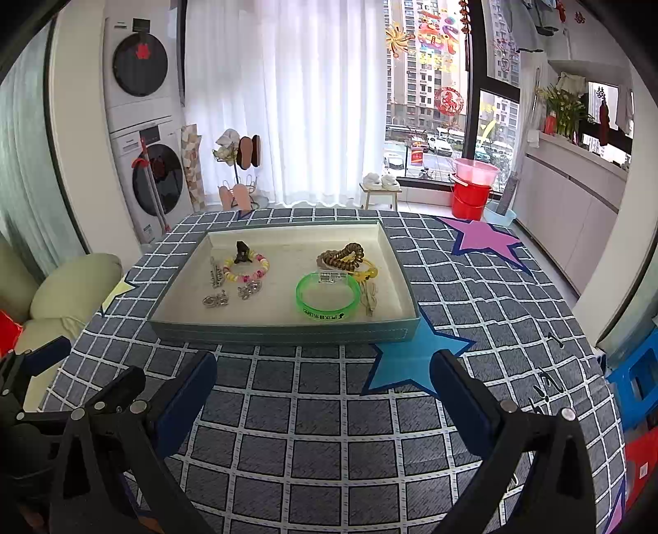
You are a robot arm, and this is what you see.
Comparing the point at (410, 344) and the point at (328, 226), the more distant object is the point at (328, 226).
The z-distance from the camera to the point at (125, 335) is 25.4 cm.
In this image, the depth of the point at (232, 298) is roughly 30.3 cm.
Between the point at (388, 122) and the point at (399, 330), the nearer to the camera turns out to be the point at (399, 330).
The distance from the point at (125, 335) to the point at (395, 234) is 44.6 cm.
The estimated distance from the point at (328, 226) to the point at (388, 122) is 171.1 cm.
